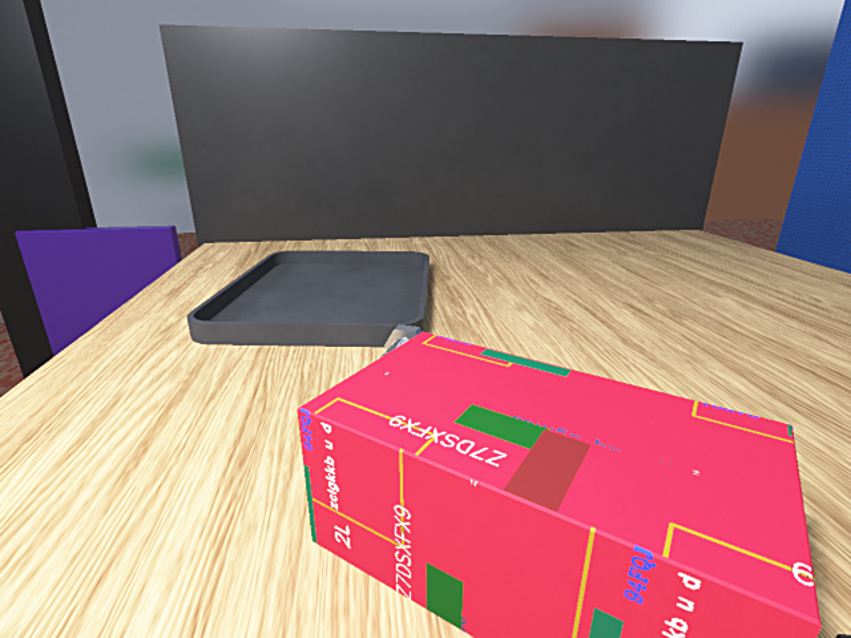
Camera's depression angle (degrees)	22
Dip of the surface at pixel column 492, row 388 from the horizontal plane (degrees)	0
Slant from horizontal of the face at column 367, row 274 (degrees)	0
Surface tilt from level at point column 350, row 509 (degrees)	90
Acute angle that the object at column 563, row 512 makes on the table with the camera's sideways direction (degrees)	32
